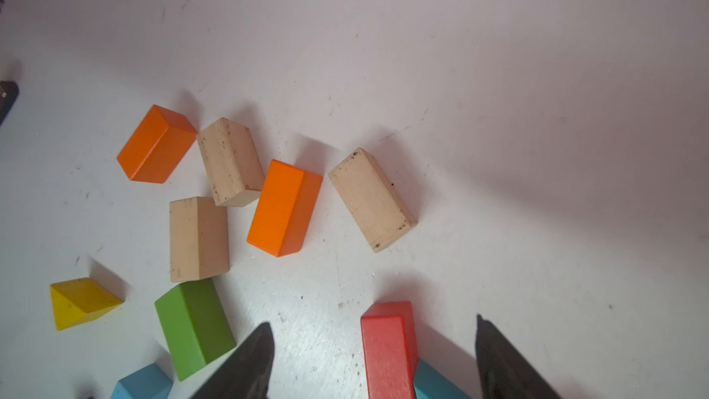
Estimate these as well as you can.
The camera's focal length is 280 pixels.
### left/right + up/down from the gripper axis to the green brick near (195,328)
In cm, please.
It's 14.2 centimetres left and 10.3 centimetres down in the gripper's frame.

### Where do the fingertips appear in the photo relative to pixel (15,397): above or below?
The fingertips appear above pixel (15,397) in the photo.

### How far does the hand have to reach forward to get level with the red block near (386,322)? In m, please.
Estimated 0.052 metres.

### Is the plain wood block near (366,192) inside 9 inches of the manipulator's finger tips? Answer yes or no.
Yes.

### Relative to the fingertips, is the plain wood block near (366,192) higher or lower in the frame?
In the frame, the plain wood block near (366,192) appears higher than the fingertips.

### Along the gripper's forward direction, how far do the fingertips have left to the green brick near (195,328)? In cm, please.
7.9 centimetres forward.

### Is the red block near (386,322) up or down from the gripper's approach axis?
For pointing at the red block near (386,322), the required vertical shift in gripper coordinates is down.

